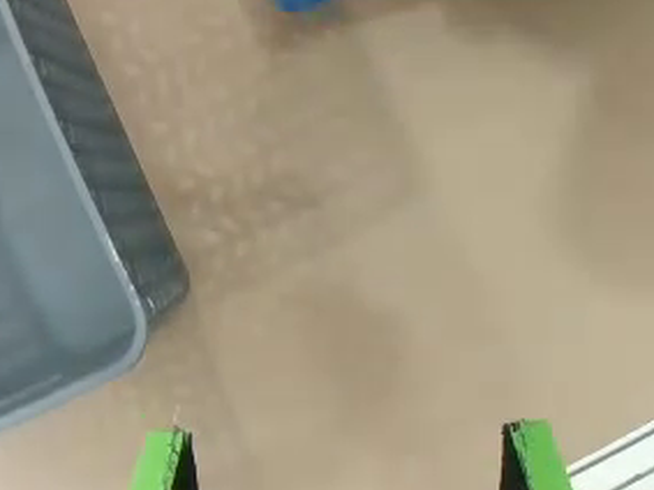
- How far back from the lens is point column 338, row 433? Answer in m.
= 0.472
- What depth does the camera see point column 283, row 269 at? Answer in m.
= 0.466
- Give me the range from the camera to point column 195, row 347. Answer in m.
= 0.474
- Tell me the distance from the viewpoint to point column 534, row 260. Answer in m.
= 0.456
